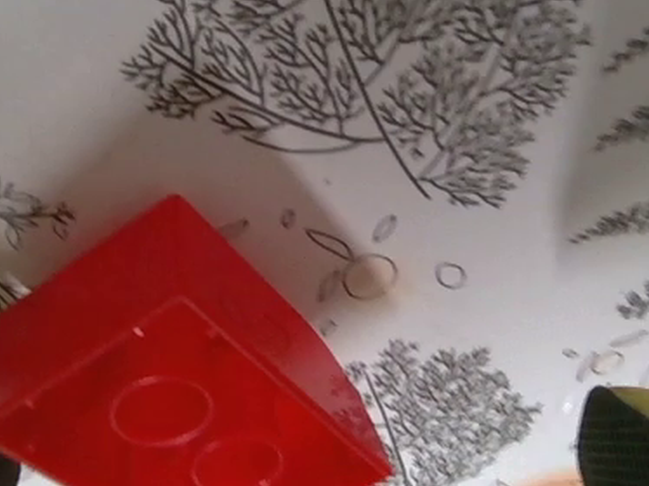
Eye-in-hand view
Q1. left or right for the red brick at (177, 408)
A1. left

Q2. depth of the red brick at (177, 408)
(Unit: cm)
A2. 8.2 centimetres

